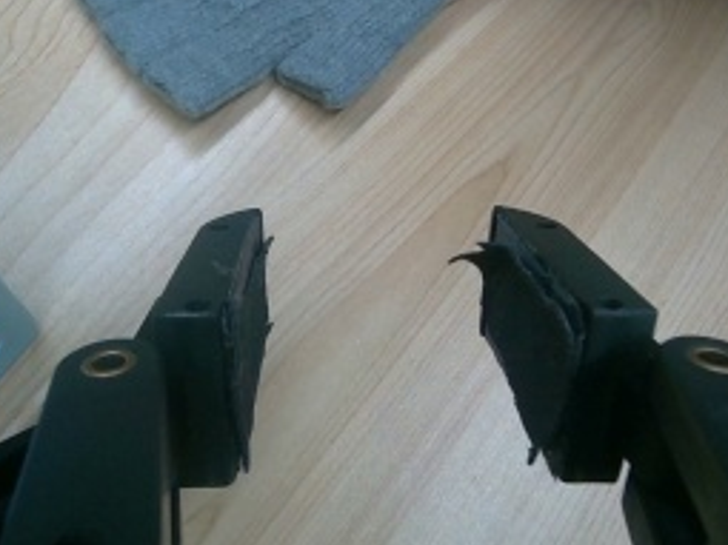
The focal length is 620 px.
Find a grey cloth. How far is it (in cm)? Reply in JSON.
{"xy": [224, 7], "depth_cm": 21.2}
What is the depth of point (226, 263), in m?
0.093
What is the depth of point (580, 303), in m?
0.080
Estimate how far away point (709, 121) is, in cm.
23.4
